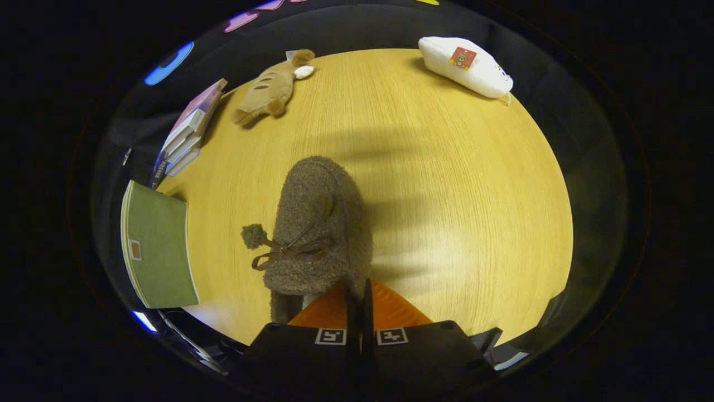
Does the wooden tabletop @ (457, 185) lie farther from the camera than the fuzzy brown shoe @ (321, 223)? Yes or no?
yes
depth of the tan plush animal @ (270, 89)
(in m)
0.226 m
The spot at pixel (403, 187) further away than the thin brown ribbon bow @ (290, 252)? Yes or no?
yes
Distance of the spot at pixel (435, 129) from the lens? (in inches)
7.8 in
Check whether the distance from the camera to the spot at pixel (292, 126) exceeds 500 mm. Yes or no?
no
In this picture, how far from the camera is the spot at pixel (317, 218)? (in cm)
14.7 cm
